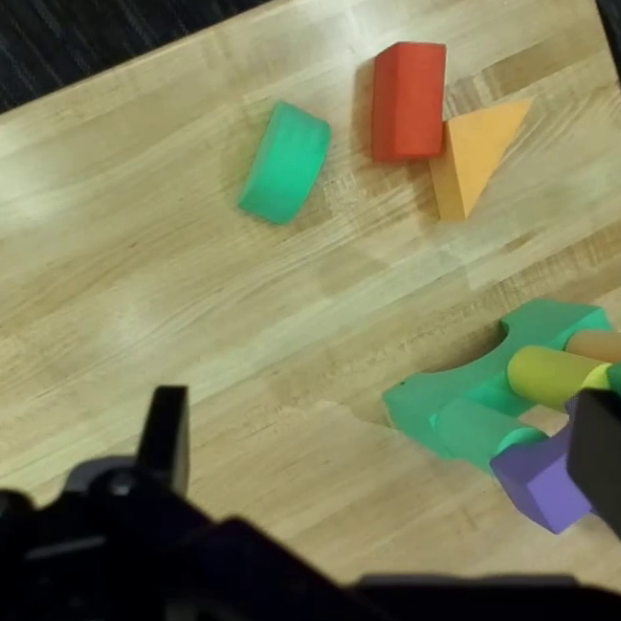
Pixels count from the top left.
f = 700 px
> Hey, how wide's the green half-round @ 285,166 (inches)?
1.7 inches
> Can you tell how far the purple arch @ 545,476 is from the camera (inches)?
14.6 inches
> What's the depth of the red block @ 410,102 in this frame (inches)?
18.8 inches
> What would the green half-round @ 285,166 measure tip to tip (inches)?
3.0 inches
